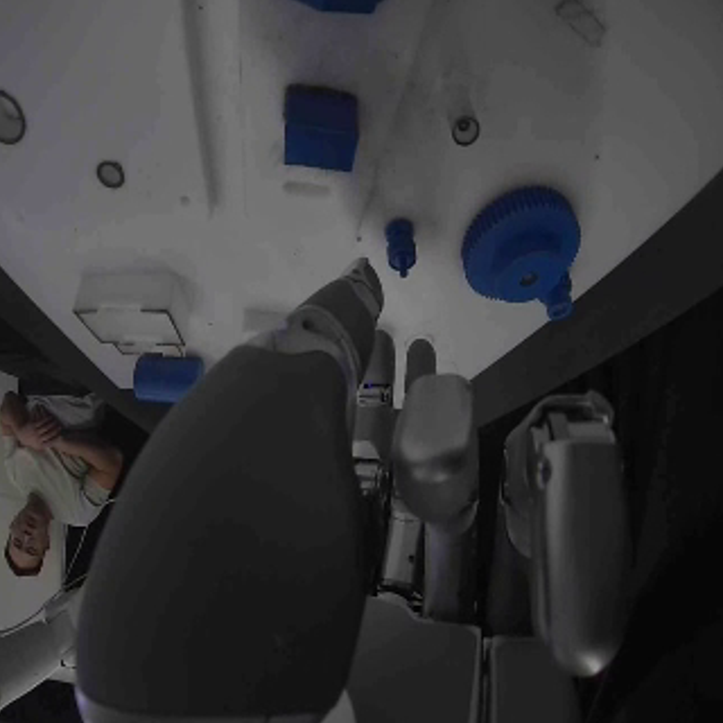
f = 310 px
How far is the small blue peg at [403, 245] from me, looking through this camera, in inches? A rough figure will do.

5

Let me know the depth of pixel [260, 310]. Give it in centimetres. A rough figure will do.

19

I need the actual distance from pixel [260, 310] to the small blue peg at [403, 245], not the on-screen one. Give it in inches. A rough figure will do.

4

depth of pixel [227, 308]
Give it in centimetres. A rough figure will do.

19

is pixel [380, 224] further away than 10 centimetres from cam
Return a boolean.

True

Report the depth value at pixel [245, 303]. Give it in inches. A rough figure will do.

7

